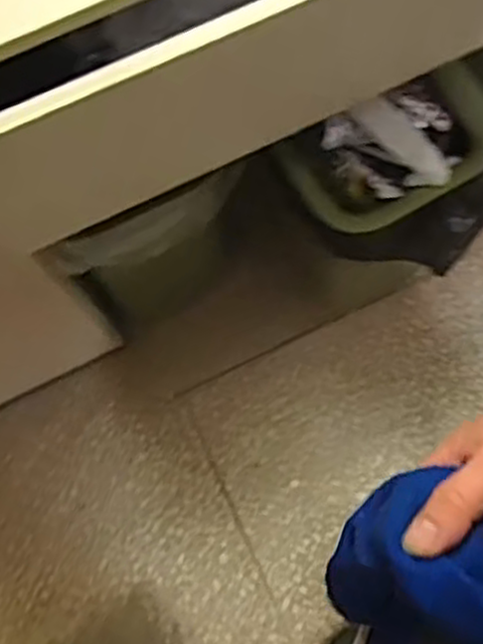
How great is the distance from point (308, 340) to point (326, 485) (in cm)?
23.9

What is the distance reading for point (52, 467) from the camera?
129.6 centimetres

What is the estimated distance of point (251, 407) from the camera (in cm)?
128.5

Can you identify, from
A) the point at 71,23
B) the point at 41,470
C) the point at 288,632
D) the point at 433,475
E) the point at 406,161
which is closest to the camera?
the point at 433,475

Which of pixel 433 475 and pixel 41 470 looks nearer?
pixel 433 475

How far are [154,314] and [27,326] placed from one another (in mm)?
213

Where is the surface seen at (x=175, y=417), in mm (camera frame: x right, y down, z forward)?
(-108, 159, 1297)

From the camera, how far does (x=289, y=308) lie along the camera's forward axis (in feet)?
4.421

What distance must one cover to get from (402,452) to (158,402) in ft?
1.356

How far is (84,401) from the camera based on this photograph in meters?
1.297

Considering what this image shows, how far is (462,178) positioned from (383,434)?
20.99 inches

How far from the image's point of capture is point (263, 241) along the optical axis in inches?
51.71

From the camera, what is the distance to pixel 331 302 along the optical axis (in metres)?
1.341

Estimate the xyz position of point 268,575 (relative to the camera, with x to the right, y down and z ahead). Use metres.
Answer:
(0.043, 0.391, 1.202)

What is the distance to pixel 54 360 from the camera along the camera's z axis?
126.8cm

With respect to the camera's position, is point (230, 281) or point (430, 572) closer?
point (430, 572)

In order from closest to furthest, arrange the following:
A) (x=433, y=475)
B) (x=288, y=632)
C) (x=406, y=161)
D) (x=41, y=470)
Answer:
(x=433, y=475)
(x=406, y=161)
(x=288, y=632)
(x=41, y=470)

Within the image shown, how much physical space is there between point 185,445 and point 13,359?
0.303m

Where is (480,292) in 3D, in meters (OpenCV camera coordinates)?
(0.410, -0.050, 1.306)

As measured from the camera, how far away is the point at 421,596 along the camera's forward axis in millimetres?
375

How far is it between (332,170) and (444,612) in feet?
1.984

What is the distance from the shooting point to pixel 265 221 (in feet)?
4.260

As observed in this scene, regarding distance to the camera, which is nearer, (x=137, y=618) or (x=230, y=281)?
(x=137, y=618)
